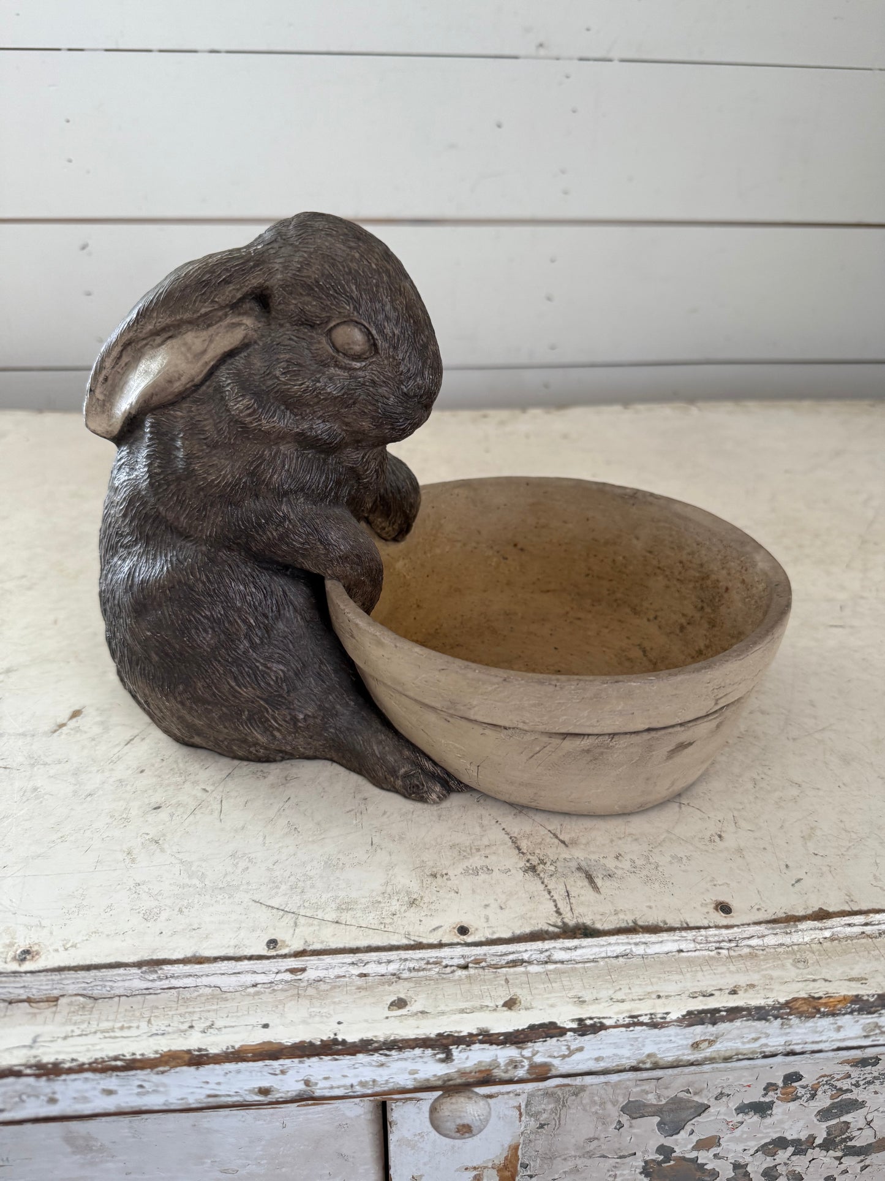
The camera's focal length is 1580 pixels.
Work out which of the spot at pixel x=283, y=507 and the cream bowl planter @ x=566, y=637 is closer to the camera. the spot at pixel x=283, y=507
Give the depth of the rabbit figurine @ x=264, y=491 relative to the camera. around 60.5 centimeters
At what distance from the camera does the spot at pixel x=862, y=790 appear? around 64.4 centimeters
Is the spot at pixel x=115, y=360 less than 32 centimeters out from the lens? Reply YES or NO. NO
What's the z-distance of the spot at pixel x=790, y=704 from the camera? around 70.0 centimeters
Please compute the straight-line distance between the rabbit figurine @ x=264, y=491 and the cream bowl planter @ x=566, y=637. around 17.6 centimeters
